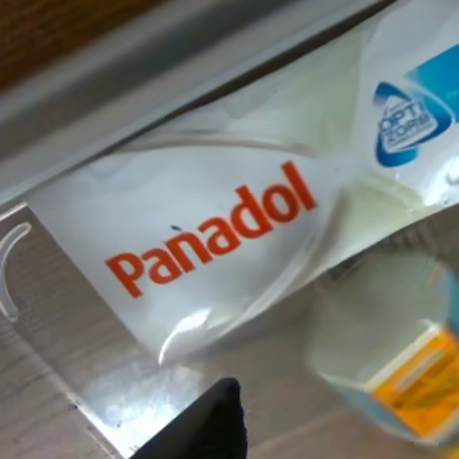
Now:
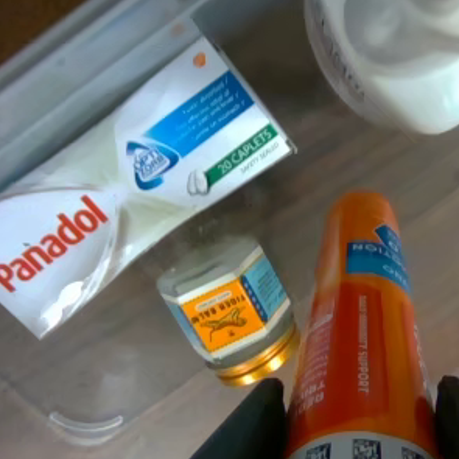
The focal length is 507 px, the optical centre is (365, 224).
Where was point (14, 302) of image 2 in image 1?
[136, 313]
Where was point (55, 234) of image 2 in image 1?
[226, 218]
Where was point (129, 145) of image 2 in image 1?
[381, 89]
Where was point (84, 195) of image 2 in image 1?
[288, 161]
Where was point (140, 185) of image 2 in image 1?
[381, 158]
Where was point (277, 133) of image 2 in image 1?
out of view
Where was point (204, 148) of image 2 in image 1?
out of view
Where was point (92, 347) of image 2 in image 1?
[202, 362]
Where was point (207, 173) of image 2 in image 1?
out of view
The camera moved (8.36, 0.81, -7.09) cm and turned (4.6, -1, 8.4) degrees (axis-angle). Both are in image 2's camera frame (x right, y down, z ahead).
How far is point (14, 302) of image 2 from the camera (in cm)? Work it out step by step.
Same point in image 1: (136, 313)
Lens distortion: small
Without the rotation = (136, 313) rotated by (-4.6, 1, -8.4) degrees = (161, 387)
Disparity in x = 161 − 14 = 147 px
Pixels from centre = 161 − 365 = -204 px
Depth = (focal length × move right − pixels from centre × move ahead) / disparity = (507 × 8.36 − (-204) × (-7.09)) / 147 = (4238.52 − 1446.36) / 147 = 2792.16 / 147 = 19.0 cm
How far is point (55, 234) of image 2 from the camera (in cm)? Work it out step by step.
Same point in image 1: (226, 218)
Lens distortion: small
Without the rotation = (226, 218) rotated by (-4.6, 1, -8.4) degrees = (239, 278)
Disparity in x = 239 − 55 = 184 px
Pixels from centre = 239 − 365 = -126 px
Depth = (focal length × move right − pixels from centre × move ahead) / disparity = (507 × 8.36 − (-126) × (-7.09)) / 184 = (4238.52 − 893.34) / 184 = 3345.18 / 184 = 18.2 cm
